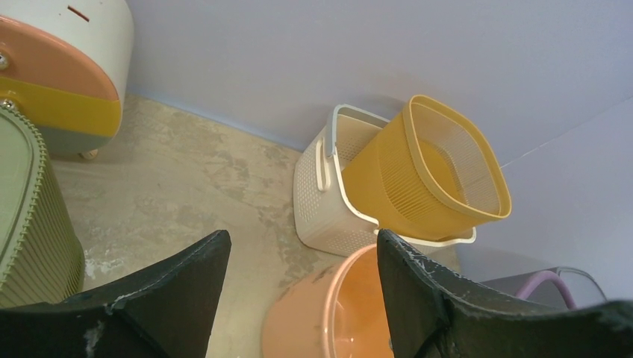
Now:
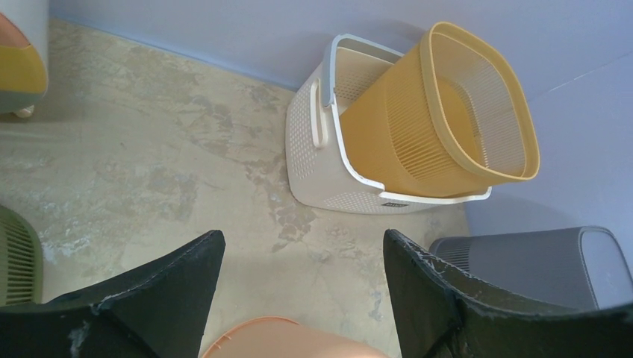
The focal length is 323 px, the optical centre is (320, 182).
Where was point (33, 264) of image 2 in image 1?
[79, 273]
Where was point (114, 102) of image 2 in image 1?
[156, 152]
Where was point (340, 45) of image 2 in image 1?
[339, 113]
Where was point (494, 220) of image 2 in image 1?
[487, 274]
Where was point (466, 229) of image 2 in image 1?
hidden
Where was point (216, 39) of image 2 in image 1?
[241, 108]
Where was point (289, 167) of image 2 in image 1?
[296, 213]
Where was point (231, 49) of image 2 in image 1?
[251, 116]
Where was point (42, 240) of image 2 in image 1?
[86, 257]
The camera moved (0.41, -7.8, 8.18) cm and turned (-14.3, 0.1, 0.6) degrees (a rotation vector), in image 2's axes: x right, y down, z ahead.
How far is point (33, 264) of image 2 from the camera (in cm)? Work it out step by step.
Same point in image 1: (79, 273)
Lens distortion: small
Corrected for the turn = (79, 273) rotated by (14.3, -0.1, -0.6) degrees = (88, 193)
Shift in y = 193 − 264 = -71 px
Pixels from centre = 193 − 182 = 11 px
Depth = (focal length × move down − pixels from centre × move ahead) / shift = (323 × (-7.8) − 11 × 8.18) / (-71) = (-2519.4 − 89.98) / (-71) = -2609.38 / (-71) = 36.8 cm
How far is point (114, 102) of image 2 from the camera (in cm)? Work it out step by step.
Same point in image 1: (156, 152)
Lens distortion: small
Corrected for the turn = (156, 152) rotated by (14.3, -0.1, -0.6) degrees = (145, 69)
Shift in y = 69 − 102 = -33 px
Pixels from centre = 69 − 182 = -113 px
Depth = (focal length × move down − pixels from centre × move ahead) / shift = (323 × (-7.8) − (-113) × 8.18) / (-33) = (-2519.4 − (-924.34)) / (-33) = -1595.06 / (-33) = 48.3 cm
